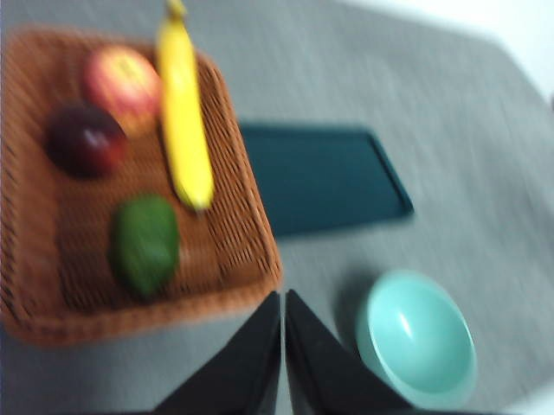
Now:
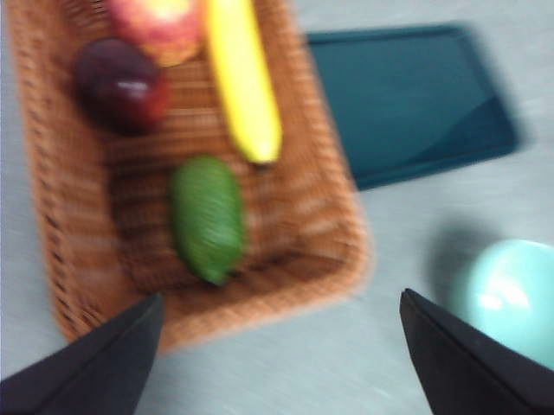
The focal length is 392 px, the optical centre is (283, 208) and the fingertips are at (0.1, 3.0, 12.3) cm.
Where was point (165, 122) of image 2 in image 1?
[120, 171]
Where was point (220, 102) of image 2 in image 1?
[167, 162]
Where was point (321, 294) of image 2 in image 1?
[237, 301]
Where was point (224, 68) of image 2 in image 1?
[173, 132]
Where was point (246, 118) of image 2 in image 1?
[187, 169]
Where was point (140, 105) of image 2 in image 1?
[100, 152]
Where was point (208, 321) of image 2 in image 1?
[137, 316]
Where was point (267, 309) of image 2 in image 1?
[190, 312]
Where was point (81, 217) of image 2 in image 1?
[33, 233]
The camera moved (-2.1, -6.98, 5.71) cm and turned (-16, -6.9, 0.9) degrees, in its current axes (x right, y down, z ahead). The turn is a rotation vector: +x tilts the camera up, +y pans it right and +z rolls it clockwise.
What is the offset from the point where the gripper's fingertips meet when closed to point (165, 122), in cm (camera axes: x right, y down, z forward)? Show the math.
In image 1: (120, 171)
Lens distortion: small
Without the rotation = (120, 171) rotated by (16, 6.9, -0.9) degrees = (163, 61)
Disparity in y = 61 - 122 = -61 px
Pixels from centre = 61 - 208 = -147 px
Depth = (focal length * move down - pixels from centre * move ahead) / disparity = (392 * (-6.98) - (-147) * 5.71) / (-61) = (-2736.16 - (-839.37)) / (-61) = -1896.79 / (-61) = 31.1 cm
Right of the camera = (x - centre x) * depth / focal length = (165 - 283) * 31.1 / 392 = -9.4 cm
Down from the camera = (y - centre y) * depth / focal length = (122 - 208) * 31.1 / 392 = -6.8 cm
From the fingertips = (right, down, depth) - fingertips = (-9.4, -6.8, 31.1) - (0.1, 3.0, 12.3) = (-9.5, -9.8, 18.8) cm
Between the fingers? no
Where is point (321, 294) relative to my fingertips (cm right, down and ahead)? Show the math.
In image 1: (237, 301)
Lens distortion: small
Without the rotation = (237, 301) rotated by (16, 6.9, -0.9) degrees = (286, 190)
Disparity in y = 190 - 294 = -104 px
Pixels from centre = 190 - 208 = -18 px
Depth = (focal length * move down - pixels from centre * move ahead) / disparity = (392 * (-6.98) - (-18) * 5.71) / (-104) = (-2736.16 - (-102.78)) / (-104) = -2633.38 / (-104) = 25.3 cm
Right of the camera = (x - centre x) * depth / focal length = (321 - 283) * 25.3 / 392 = 2.5 cm
Down from the camera = (y - centre y) * depth / focal length = (294 - 208) * 25.3 / 392 = 5.6 cm
From the fingertips = (right, down, depth) - fingertips = (2.5, 5.6, 25.3) - (0.1, 3.0, 12.3) = (2.4, 2.6, 13.0) cm
Between the fingers? no
